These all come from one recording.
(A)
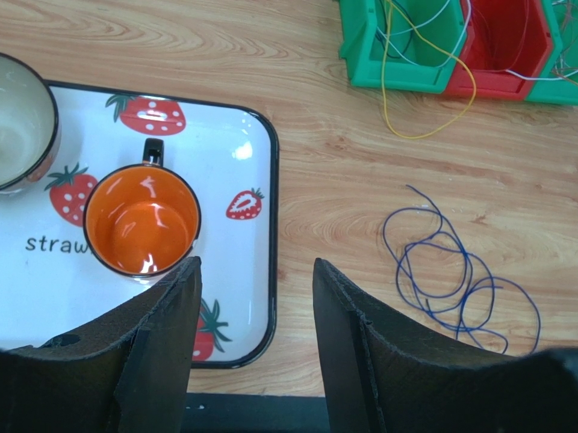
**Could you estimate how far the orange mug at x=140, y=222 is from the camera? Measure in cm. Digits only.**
36.1

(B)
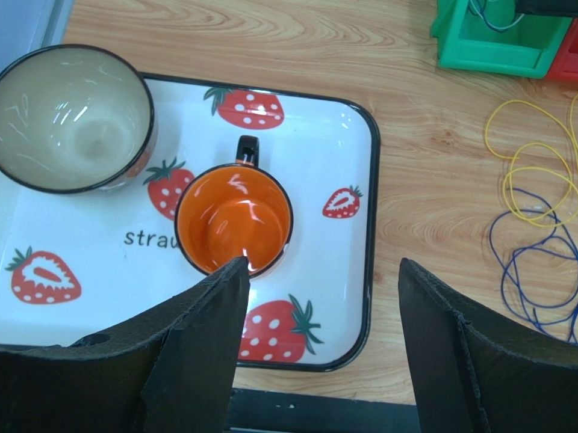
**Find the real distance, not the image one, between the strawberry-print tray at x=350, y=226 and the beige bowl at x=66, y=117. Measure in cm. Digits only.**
27.8

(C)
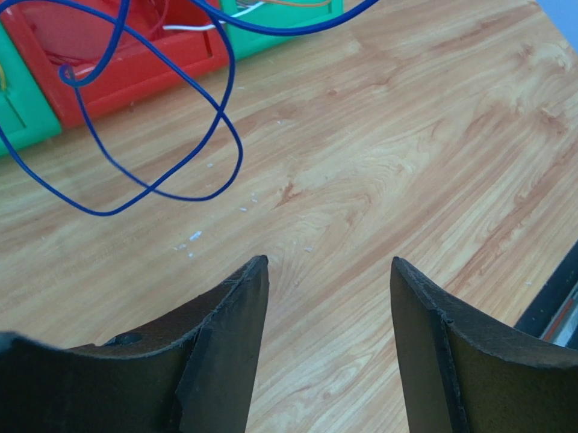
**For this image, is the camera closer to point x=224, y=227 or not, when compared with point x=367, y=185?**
Yes.

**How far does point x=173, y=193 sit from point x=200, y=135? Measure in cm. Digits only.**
5.0

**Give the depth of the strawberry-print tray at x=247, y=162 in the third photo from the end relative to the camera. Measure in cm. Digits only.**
41.8

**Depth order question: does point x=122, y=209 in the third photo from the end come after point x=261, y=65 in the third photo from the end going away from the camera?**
No.

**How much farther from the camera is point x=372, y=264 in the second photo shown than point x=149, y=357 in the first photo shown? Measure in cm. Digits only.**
29.1

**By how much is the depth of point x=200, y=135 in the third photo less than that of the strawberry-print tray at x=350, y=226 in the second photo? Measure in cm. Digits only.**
9.0

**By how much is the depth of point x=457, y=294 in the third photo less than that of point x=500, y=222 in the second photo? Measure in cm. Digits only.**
8.0

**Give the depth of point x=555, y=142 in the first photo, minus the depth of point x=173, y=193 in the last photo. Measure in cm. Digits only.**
28.8

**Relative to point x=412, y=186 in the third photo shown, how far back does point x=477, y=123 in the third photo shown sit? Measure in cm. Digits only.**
5.6

